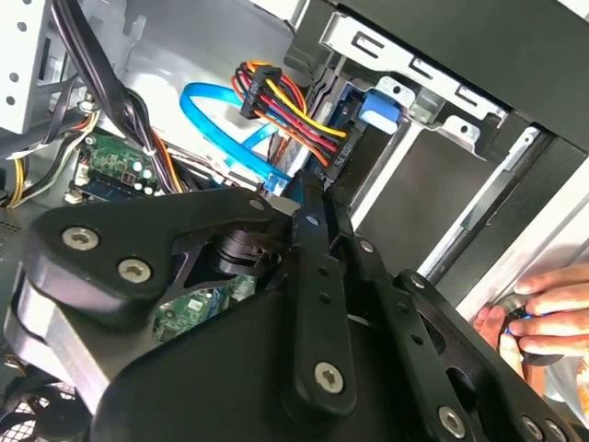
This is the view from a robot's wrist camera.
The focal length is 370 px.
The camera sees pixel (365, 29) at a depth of 133 millimeters.
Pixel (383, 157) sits 172 millimeters from the camera.
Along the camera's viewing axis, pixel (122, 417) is 50 millimeters out.
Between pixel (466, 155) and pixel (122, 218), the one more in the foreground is pixel (122, 218).
